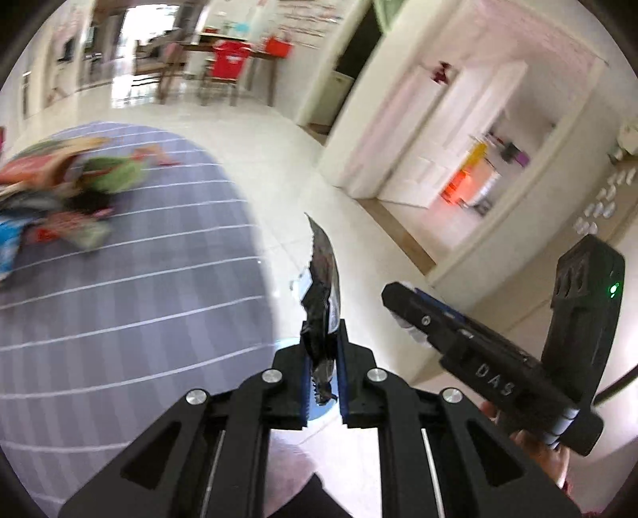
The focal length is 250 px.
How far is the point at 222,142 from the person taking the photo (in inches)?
64.92

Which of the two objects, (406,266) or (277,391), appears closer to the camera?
(277,391)

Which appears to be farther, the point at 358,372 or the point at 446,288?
the point at 446,288

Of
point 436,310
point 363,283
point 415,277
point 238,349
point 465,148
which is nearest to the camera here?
point 238,349

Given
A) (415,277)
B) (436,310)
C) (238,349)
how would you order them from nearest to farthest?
1. (238,349)
2. (436,310)
3. (415,277)

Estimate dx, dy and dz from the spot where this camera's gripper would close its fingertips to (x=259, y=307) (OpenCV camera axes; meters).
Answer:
(-0.045, -0.004, 0.047)

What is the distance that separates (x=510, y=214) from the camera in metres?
1.00

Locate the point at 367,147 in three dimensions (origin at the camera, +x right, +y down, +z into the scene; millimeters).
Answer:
(314, -809, 1507)

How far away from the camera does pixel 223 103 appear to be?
2.23 metres

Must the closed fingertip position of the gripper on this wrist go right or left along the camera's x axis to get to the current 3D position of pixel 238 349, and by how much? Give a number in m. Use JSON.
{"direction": "left", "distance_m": 0.055}

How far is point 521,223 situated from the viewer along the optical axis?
0.96m

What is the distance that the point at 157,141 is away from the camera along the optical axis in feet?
0.83

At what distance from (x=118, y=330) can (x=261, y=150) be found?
1.97m

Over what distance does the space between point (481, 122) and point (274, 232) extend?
2.03 m

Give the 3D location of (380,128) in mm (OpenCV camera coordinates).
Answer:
(385, -895, 1380)

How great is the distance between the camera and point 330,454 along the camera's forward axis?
68.5cm

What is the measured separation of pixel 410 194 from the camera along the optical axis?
2090 mm

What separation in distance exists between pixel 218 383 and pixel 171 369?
1.24 inches

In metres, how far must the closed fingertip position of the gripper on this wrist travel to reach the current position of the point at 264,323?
0.06

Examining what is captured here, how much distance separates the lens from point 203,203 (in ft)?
0.71

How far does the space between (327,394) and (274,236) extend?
1.18 meters

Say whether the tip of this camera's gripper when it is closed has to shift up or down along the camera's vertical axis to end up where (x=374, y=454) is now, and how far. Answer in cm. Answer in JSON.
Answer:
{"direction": "down", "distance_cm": 69.3}

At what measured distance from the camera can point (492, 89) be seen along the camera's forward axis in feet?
4.05

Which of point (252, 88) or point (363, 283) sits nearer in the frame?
point (363, 283)

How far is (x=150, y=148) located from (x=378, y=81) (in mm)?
1576

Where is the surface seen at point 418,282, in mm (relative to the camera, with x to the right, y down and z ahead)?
(629, 103, 1500)

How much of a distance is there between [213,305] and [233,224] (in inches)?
3.37
